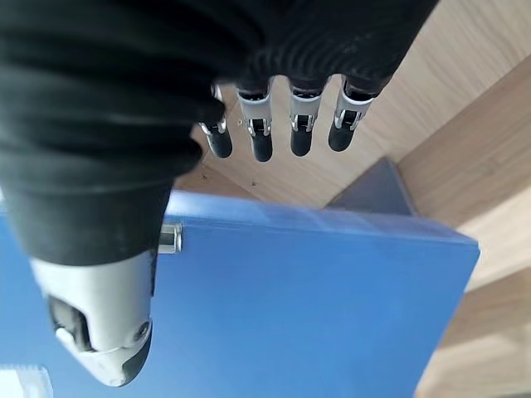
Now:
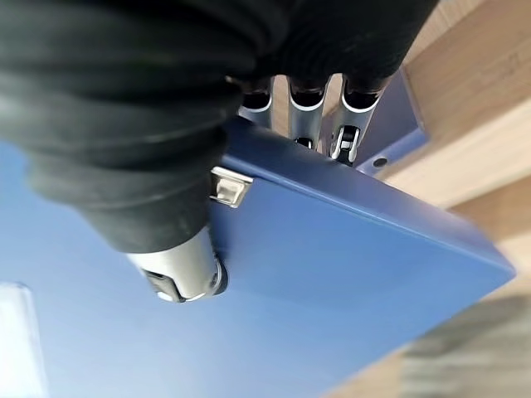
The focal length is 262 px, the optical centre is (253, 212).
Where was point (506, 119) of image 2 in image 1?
[495, 222]
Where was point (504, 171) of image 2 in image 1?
[500, 272]
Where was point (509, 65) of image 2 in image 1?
[491, 173]
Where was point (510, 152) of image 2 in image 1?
[503, 253]
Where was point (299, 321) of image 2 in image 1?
out of view
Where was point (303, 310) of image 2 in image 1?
out of view
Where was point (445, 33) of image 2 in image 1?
[431, 143]
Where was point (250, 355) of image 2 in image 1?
out of view
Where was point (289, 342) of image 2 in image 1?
out of view
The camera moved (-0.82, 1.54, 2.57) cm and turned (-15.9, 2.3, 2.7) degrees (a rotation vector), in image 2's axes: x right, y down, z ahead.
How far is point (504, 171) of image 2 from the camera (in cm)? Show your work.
Match in image 1: (500, 272)
Lens distortion: small
Without the rotation = (500, 272) rotated by (15.9, -2.3, -2.7) degrees = (478, 187)
Shift in x = 478 - 504 = -26 px
Pixels from centre = 478 - 253 = 225 px
Depth = (focal length * move right - pixels from centre * move ahead) / shift = (262 * (-0.82) - 225 * 2.57) / (-26) = (-214.84 - 578.25) / (-26) = -793.09 / (-26) = 30.5 cm
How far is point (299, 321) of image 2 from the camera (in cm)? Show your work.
Match in image 1: out of view, so can't triangulate
Estimated depth ≈ 15.8 cm
